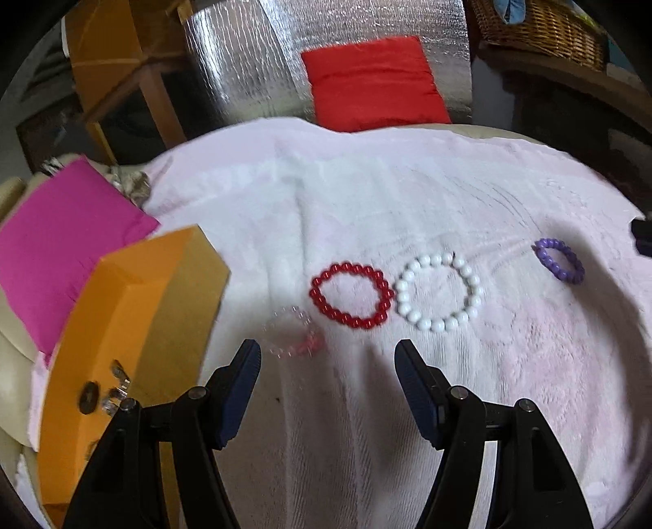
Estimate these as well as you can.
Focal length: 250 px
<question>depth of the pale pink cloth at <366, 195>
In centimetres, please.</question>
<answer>28.2</answer>
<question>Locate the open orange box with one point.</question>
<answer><135, 309></answer>
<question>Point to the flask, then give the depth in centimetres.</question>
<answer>flask not found</answer>
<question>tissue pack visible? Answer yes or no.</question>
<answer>no</answer>
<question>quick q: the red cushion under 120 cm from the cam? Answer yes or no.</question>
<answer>yes</answer>
